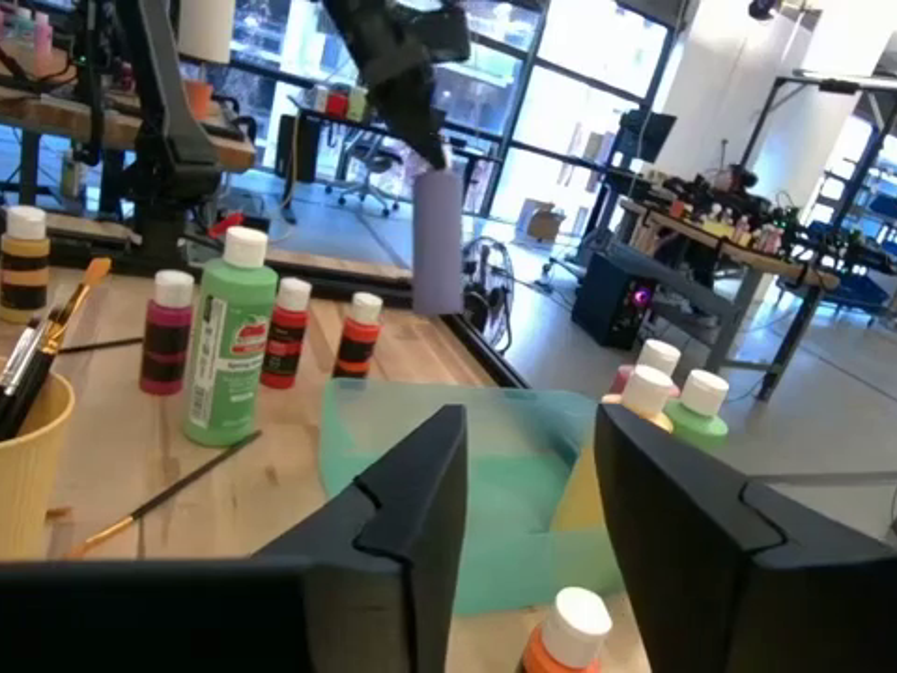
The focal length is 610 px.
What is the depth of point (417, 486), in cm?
7.3
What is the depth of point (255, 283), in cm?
41.7
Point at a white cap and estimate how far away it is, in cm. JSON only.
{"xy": [578, 623], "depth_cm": 26.1}
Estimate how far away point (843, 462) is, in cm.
307.3
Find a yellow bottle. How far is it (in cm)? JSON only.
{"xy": [649, 384], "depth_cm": 38.2}
